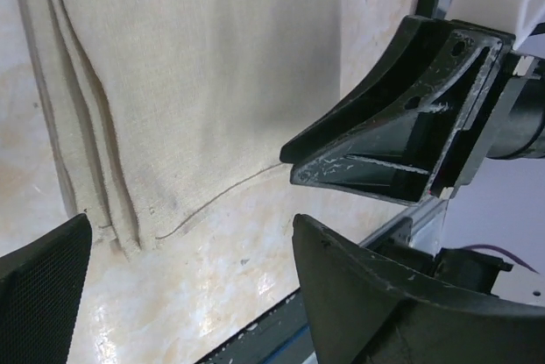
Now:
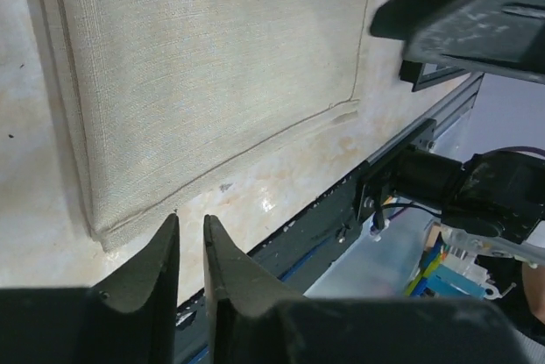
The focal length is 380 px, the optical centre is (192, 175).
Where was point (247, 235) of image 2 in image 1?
[257, 302]
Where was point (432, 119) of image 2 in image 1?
[408, 218]
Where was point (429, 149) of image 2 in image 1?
[408, 242]
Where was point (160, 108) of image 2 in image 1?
[208, 203]
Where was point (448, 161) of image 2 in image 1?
[421, 254]
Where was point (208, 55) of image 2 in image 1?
[240, 170]
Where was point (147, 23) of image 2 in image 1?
[207, 151]
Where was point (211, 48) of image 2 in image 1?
[242, 165]
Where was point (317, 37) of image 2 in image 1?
hidden
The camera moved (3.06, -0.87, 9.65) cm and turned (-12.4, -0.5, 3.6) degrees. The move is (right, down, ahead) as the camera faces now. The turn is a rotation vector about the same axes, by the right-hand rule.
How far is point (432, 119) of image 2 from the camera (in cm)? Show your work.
Same point in image 1: (408, 218)
Lens distortion: small
Corrected for the turn = (408, 218) rotated by (12.4, 0.5, -3.6) degrees = (413, 122)
Parallax in x = 413 − 432 = -19 px
Pixels from centre = 413 − 192 = 221 px
Depth = (focal length × move right − pixels from centre × move ahead) ÷ parallax = (380 × 3.06 − 221 × 9.65) ÷ (-19) = (1162.8 − 2132.65) ÷ (-19) = -969.85 ÷ (-19) = 51.0 cm
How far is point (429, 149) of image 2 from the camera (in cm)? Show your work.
Same point in image 1: (408, 242)
Lens distortion: small
Corrected for the turn = (408, 242) rotated by (12.4, 0.5, -3.6) degrees = (411, 146)
Parallax in x = 411 − 429 = -18 px
Pixels from centre = 411 − 192 = 219 px
Depth = (focal length × move right − pixels from centre × move ahead) ÷ parallax = (380 × 3.06 − 219 × 9.65) ÷ (-18) = (1162.8 − 2113.35) ÷ (-18) = -950.55 ÷ (-18) = 52.8 cm
